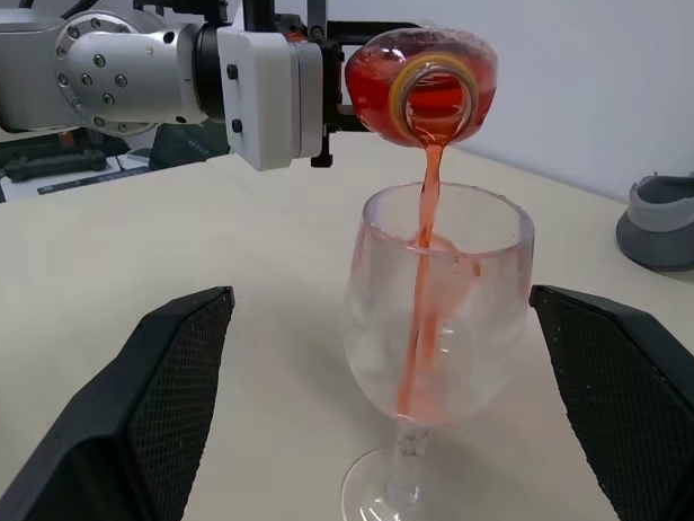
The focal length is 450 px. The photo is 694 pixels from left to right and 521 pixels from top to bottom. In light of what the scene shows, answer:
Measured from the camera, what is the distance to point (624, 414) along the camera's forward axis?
7.2 centimetres

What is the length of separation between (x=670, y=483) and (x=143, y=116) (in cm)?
24.0

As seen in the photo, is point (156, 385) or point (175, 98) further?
point (175, 98)

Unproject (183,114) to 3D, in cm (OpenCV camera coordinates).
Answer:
(-8.2, -7.3, 22.0)

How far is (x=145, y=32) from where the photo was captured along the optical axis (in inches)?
8.18

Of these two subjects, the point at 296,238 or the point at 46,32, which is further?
the point at 296,238

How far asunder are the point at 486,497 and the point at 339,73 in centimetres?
23.4

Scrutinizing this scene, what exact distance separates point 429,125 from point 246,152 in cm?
8.5

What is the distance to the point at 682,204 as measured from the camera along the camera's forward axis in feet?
1.378

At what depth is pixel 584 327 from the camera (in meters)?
0.082

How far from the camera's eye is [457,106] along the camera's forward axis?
6.16 inches

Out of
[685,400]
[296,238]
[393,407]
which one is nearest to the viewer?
[685,400]

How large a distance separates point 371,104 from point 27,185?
1.088 metres

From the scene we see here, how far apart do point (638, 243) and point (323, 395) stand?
364mm

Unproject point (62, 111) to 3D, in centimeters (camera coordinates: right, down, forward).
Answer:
(-14.3, -7.5, 21.8)

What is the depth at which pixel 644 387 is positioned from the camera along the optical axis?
67 millimetres

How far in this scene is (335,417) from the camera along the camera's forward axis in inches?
11.46

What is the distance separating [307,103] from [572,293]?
138 millimetres

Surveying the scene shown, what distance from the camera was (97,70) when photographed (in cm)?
20.6

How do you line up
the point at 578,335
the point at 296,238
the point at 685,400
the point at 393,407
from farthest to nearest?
1. the point at 296,238
2. the point at 393,407
3. the point at 578,335
4. the point at 685,400

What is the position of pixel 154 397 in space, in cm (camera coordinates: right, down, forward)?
(-2.7, 1.9, 6.2)

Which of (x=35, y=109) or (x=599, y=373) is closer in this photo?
(x=599, y=373)

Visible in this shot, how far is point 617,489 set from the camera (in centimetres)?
7.2
